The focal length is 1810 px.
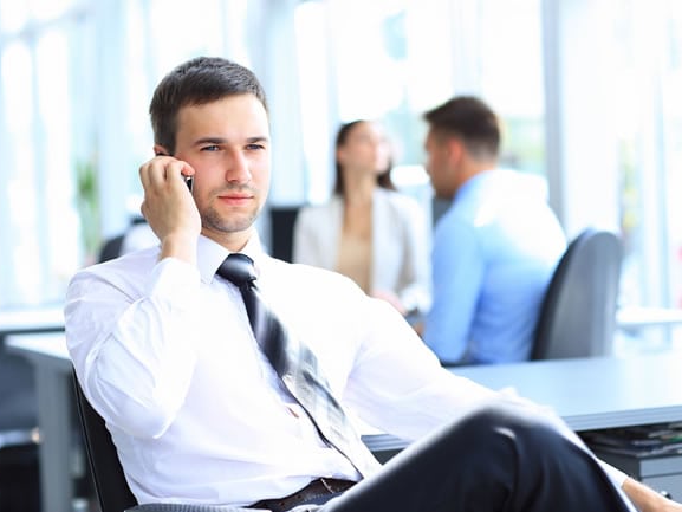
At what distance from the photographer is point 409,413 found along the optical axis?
10.6 feet

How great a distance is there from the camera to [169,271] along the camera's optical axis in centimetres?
282

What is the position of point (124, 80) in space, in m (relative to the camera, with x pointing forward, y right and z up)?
(14.13, -1.69, 1.37)

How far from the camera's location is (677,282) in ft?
24.9

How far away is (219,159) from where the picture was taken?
3104 mm

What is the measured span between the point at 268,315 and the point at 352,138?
494 cm

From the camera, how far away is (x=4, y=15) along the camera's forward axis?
1684 cm

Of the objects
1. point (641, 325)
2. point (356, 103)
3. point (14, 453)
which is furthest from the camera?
point (356, 103)

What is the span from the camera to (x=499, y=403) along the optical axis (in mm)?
2353

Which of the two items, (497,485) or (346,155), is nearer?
(497,485)

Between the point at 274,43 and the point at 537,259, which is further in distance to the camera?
the point at 274,43

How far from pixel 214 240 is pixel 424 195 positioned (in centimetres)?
704

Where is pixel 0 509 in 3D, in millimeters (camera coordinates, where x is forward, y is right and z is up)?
(7289, -1376, -1022)

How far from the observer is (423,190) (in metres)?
10.2

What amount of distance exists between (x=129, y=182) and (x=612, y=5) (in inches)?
272

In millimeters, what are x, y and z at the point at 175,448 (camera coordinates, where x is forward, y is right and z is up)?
(2830, -259, -302)

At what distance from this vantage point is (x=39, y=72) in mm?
16372

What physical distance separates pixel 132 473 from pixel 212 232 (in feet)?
1.60

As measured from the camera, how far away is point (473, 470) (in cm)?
232

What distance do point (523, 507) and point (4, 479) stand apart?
17.4 feet

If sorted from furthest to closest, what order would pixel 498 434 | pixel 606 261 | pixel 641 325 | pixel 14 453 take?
pixel 14 453
pixel 641 325
pixel 606 261
pixel 498 434

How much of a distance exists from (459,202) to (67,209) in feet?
34.7

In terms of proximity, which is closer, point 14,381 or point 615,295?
point 615,295
